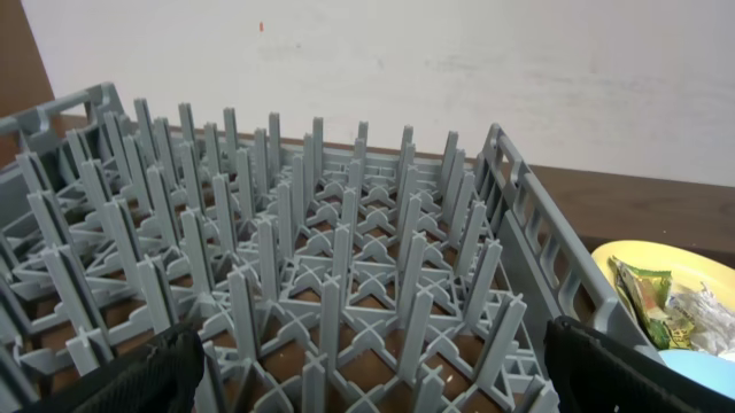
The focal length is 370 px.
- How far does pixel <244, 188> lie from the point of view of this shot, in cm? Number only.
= 38
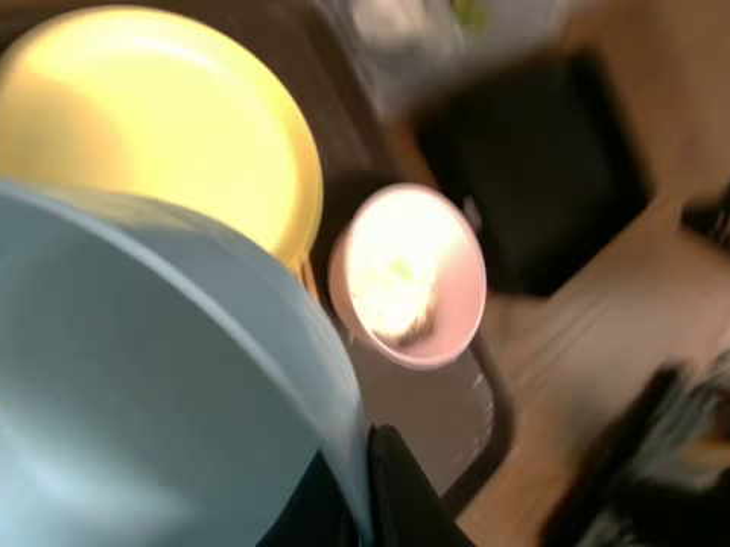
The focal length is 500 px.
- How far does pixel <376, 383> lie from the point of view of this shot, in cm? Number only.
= 36
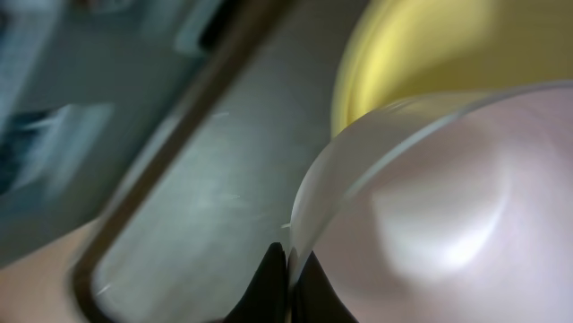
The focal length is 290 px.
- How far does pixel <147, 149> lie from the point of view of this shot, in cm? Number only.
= 18
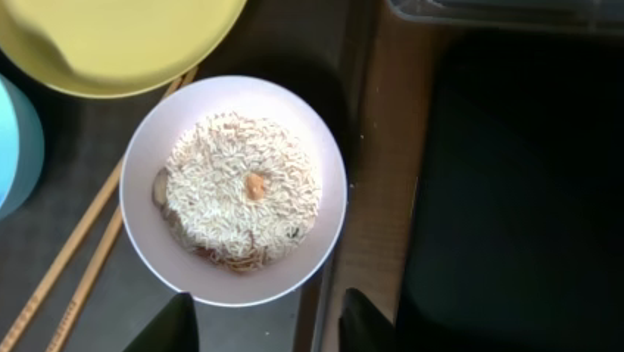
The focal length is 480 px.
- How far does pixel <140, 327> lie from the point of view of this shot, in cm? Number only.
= 30
